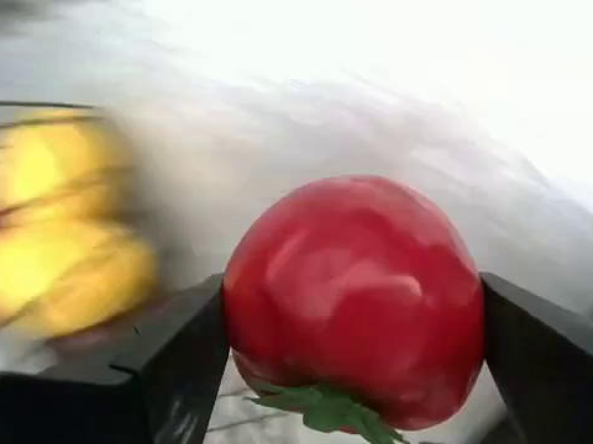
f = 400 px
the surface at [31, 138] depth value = 18 centimetres
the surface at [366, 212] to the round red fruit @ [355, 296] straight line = 2 centimetres
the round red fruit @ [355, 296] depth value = 8 centimetres
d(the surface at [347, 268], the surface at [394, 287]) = 1 centimetre
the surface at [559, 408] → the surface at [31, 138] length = 21 centimetres
